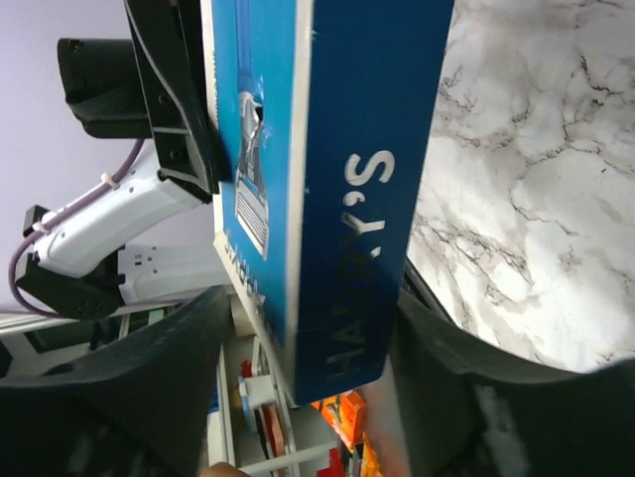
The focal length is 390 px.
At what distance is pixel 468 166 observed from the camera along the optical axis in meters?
0.309

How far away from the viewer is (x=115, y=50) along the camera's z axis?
266 mm

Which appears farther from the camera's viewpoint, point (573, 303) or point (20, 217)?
point (20, 217)

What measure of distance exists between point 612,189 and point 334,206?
0.179 m

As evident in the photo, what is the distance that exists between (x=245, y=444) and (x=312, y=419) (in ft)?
1.241

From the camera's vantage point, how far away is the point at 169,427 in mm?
91

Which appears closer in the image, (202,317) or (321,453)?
(202,317)

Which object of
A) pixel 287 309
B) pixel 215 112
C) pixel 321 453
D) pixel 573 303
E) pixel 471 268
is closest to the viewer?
pixel 287 309

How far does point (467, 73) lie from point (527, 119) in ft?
0.233

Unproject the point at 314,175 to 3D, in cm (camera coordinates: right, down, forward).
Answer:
(-0.1, -1.4, 8.6)

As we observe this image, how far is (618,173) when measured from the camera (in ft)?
0.626

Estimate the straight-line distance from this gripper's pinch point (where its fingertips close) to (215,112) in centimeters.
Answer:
8.6

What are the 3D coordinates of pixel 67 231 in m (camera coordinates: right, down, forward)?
(-0.253, -0.010, 0.387)

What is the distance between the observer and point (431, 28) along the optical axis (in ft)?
0.258

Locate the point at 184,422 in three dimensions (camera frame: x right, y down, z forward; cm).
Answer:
(-3.5, 4.7, 10.1)

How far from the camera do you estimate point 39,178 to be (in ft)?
2.235

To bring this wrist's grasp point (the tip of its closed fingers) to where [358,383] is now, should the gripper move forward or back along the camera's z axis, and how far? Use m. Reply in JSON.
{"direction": "back", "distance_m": 0.021}

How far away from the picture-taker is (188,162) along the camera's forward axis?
0.710 feet

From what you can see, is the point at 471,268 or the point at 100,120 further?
the point at 471,268

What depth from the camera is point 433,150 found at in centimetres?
35.8

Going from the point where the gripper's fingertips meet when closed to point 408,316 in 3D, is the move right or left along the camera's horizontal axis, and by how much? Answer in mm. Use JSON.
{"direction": "right", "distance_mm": 31}

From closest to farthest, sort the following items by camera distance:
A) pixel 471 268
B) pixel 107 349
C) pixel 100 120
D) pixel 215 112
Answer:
pixel 107 349
pixel 215 112
pixel 100 120
pixel 471 268

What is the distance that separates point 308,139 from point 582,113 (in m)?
0.193

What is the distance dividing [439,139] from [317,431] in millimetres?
2110

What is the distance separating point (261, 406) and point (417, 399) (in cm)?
223.0

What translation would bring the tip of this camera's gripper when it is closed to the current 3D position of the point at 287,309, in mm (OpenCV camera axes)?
(-3, -1, -42)

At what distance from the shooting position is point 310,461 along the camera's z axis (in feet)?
6.572
